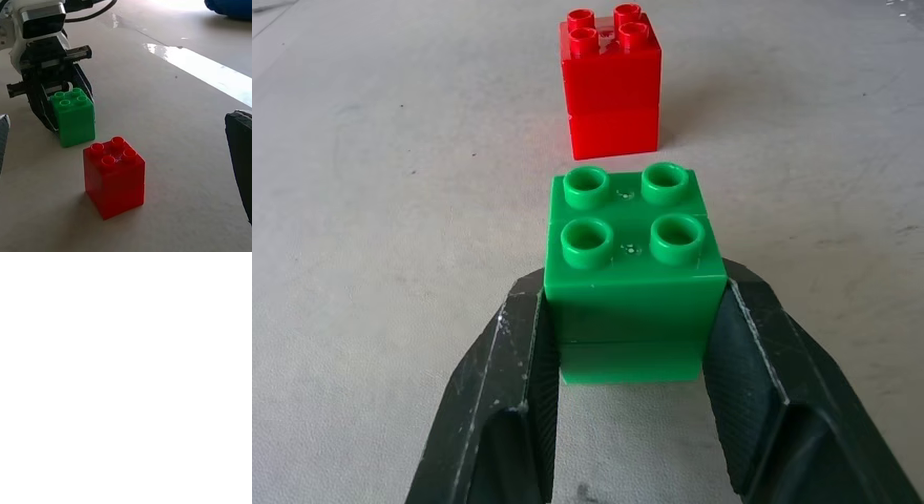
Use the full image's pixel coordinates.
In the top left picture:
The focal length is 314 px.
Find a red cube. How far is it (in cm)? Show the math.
Location: (114, 174)
Edge pixels: (101, 142), (129, 210)
Size in the image = √((129 - 101)² + (210 - 142)²) = 74 px
Real size ≈ 4.8 cm
Depth = focal length × real size / size in the image = 314 × 4.8 / 74 = 20.4 cm
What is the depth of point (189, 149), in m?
0.261
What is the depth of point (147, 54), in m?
0.463
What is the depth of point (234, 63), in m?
0.416
